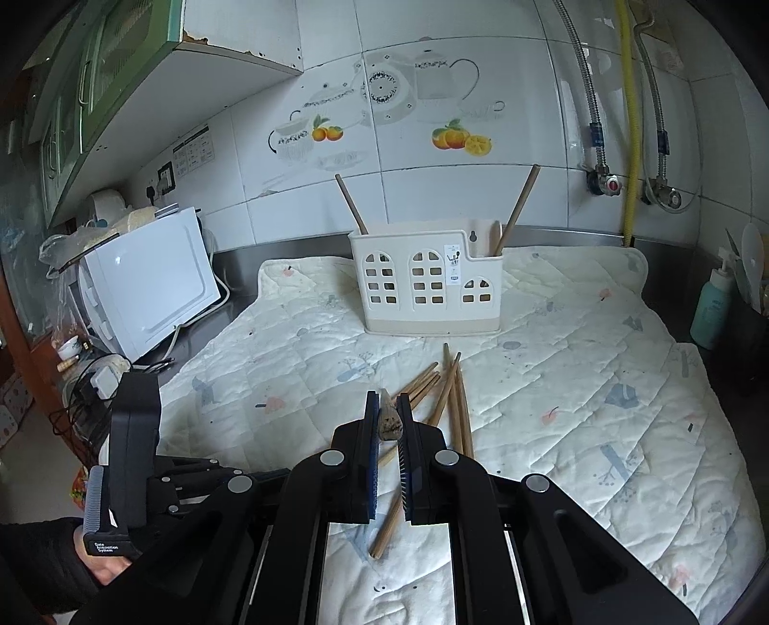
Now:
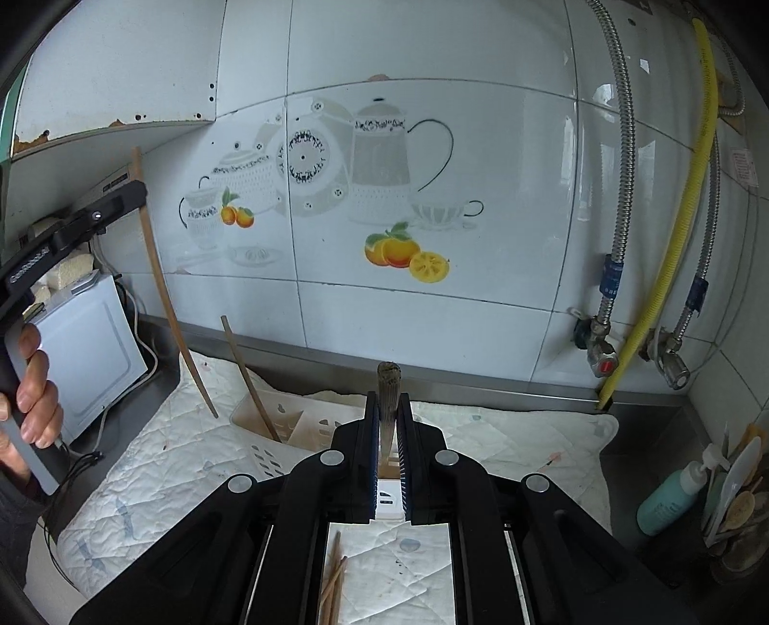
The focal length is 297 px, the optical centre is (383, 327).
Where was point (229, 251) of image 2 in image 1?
[319, 161]
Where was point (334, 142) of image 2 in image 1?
[402, 76]
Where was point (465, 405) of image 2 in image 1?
[524, 246]
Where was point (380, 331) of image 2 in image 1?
[450, 198]
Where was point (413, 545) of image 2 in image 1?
[515, 345]
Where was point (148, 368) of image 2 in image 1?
[220, 296]
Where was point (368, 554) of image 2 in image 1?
[478, 355]
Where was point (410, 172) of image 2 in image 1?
[455, 89]
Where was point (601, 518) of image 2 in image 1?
[661, 329]
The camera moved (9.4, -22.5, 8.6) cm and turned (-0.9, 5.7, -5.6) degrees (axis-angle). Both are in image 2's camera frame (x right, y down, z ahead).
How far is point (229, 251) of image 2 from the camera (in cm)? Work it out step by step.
Match in image 1: (319, 161)
Lens distortion: too large to triangulate
Depth by eye ≈ 39.4 cm
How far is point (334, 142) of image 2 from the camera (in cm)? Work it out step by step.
Match in image 1: (402, 76)
Lens distortion: too large to triangulate
Depth by eye ≈ 28.4 cm
